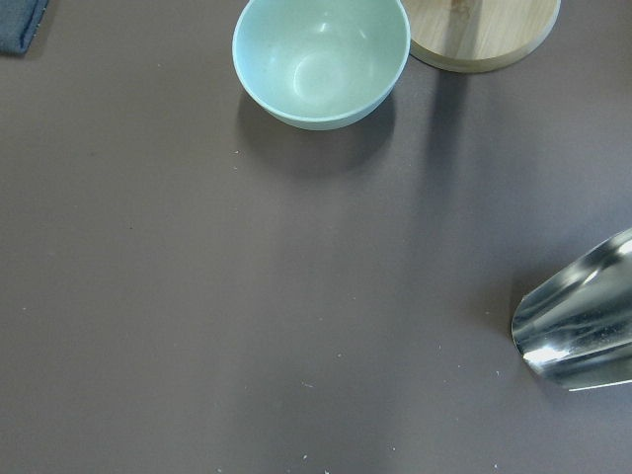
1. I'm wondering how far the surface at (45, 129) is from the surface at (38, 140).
approximately 12mm
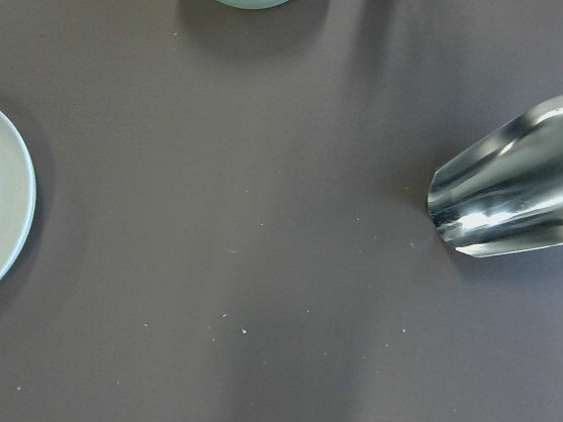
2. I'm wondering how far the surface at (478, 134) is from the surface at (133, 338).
approximately 310mm
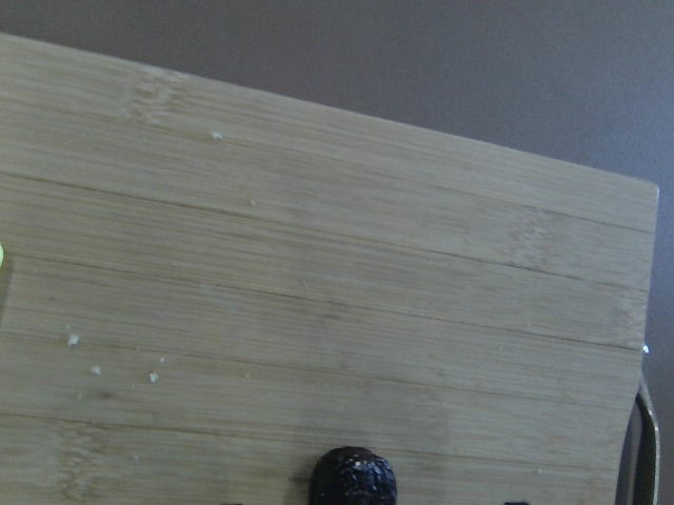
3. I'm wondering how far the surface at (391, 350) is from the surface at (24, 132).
approximately 135mm
